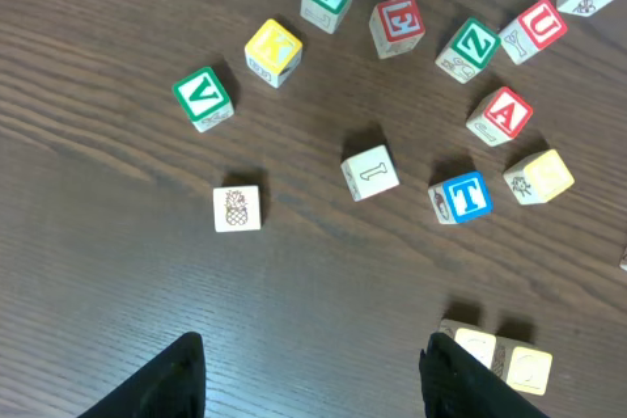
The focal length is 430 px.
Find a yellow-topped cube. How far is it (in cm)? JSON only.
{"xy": [274, 47], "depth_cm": 29.6}
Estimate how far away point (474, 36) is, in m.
0.309
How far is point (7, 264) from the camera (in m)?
0.304
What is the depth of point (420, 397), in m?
0.324
